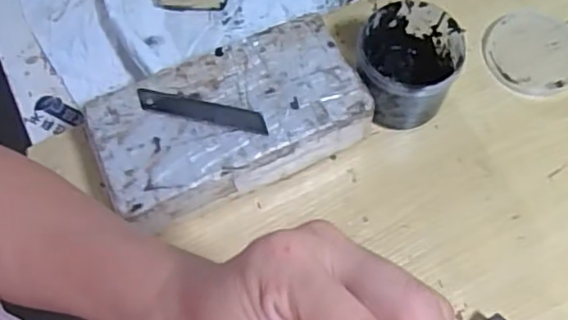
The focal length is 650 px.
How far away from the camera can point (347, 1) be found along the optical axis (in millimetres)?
616

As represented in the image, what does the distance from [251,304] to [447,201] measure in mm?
316

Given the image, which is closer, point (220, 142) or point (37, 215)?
point (37, 215)

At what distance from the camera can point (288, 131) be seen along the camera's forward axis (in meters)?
0.478

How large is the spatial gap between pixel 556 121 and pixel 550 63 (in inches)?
2.12

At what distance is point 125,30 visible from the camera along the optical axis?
0.563 meters

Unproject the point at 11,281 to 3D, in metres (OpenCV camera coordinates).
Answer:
(-0.147, 0.065, 0.353)

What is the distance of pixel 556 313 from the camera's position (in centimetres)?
48.8

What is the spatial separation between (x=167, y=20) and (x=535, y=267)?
0.387 meters

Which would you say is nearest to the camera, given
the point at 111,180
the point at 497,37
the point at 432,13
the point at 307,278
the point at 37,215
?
the point at 307,278

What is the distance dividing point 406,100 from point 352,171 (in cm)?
7.5

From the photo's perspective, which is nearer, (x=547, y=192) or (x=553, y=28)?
(x=547, y=192)

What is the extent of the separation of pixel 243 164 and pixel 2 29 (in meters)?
0.298

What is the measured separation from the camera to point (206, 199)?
1.591ft

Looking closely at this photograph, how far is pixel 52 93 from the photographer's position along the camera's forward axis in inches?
22.90

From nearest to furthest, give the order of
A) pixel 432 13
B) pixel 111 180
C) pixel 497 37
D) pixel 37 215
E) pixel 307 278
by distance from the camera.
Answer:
pixel 307 278
pixel 37 215
pixel 111 180
pixel 432 13
pixel 497 37

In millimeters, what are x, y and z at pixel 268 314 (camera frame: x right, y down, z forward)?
(-6, 56, 237)

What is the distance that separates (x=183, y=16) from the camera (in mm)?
611

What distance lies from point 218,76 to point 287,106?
2.29 inches

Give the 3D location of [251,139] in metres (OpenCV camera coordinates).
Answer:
(-0.024, -0.015, 0.473)

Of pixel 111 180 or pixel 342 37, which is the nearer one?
pixel 111 180

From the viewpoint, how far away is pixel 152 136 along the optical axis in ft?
1.560

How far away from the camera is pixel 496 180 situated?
53.0 centimetres
